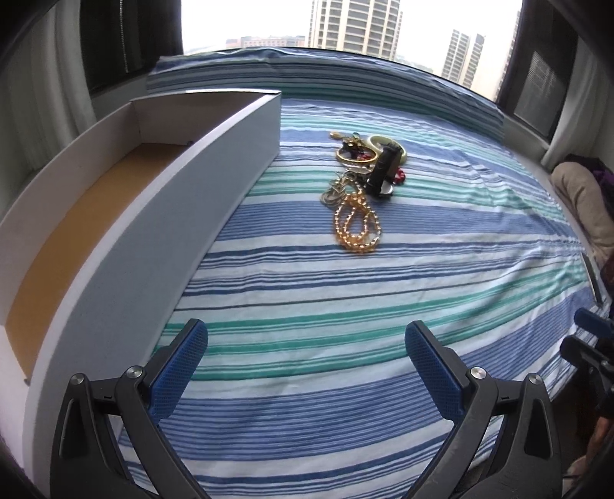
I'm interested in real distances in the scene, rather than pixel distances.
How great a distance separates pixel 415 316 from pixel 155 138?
0.501 meters

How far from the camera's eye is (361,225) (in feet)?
0.865

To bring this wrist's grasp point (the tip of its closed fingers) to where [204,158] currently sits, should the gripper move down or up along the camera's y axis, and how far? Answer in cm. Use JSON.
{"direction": "up", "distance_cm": 11.3}

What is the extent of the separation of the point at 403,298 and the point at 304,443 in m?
0.156

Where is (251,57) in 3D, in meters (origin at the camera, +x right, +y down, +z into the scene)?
(-0.138, -0.508, 0.443)

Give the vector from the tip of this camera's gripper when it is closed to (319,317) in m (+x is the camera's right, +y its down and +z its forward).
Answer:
(0.013, 0.018, 0.065)

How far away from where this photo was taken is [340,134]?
0.389 m

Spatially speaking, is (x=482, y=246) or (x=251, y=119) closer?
(x=251, y=119)

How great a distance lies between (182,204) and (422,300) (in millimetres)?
231

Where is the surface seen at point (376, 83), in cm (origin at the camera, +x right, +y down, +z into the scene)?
(19.9, -47.7, 51.1)

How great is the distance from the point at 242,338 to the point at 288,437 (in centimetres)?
8.7

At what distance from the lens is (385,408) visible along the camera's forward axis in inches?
5.94

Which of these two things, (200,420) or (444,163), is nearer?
(200,420)

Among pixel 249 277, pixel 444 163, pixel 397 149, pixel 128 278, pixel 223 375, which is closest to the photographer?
pixel 128 278

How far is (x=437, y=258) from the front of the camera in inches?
9.61

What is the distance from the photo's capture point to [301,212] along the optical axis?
0.266 meters

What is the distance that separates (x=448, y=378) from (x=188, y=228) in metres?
0.200

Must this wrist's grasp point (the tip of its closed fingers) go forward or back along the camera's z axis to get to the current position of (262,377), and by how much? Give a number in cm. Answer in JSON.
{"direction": "forward", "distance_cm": 3.0}

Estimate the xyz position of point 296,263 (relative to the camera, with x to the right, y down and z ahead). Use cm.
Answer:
(-0.8, 0.8, 22.6)

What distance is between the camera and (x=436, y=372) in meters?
0.074

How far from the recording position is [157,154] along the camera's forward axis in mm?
331

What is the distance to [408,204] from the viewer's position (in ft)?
0.972

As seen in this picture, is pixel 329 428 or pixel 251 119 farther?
pixel 251 119

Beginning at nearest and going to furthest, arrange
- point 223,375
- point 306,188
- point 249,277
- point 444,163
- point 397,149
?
point 223,375 → point 249,277 → point 397,149 → point 306,188 → point 444,163

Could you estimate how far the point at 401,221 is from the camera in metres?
0.274

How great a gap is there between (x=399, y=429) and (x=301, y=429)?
3.07 inches

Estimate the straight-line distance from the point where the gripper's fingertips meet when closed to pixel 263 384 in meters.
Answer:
0.075
